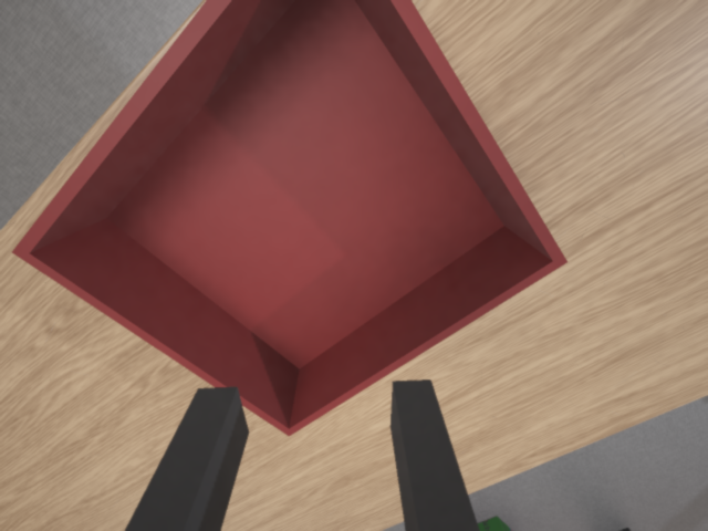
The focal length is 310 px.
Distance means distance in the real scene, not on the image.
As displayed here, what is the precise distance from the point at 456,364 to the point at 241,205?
0.905ft

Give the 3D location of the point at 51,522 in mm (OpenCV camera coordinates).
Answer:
(-452, 384, 468)

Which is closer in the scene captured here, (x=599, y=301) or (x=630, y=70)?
(x=630, y=70)

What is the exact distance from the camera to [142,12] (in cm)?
68.5

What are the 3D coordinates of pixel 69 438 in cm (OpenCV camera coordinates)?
(-35.1, 21.3, 38.6)

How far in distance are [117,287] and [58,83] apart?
2.811 feet

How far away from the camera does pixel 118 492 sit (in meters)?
0.439

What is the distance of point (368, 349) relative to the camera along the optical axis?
280mm

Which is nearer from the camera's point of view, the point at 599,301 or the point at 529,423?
the point at 599,301

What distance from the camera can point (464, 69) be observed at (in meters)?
0.223

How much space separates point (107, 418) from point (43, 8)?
0.884 meters

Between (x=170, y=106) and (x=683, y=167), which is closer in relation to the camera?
(x=170, y=106)

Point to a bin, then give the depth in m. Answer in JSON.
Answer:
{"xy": [295, 205], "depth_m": 0.260}

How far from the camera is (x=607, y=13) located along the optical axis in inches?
8.29

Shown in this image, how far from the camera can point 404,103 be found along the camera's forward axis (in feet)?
0.750

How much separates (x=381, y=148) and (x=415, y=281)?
0.406 ft

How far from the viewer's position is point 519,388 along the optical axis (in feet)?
1.208

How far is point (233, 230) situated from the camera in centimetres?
26.8
